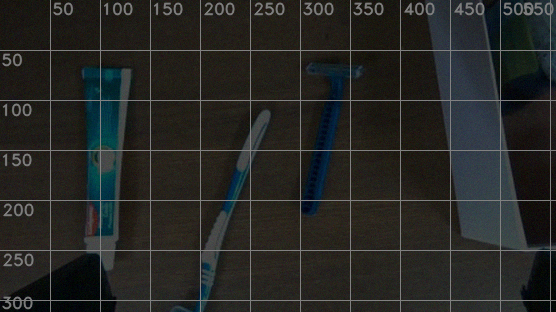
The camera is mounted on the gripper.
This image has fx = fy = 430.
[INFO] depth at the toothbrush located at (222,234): 30.7 centimetres
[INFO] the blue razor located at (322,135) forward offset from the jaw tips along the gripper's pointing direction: 21.5 centimetres
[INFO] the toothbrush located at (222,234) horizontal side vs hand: left
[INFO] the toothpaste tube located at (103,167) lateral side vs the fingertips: left
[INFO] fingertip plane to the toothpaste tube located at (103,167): 18.3 centimetres
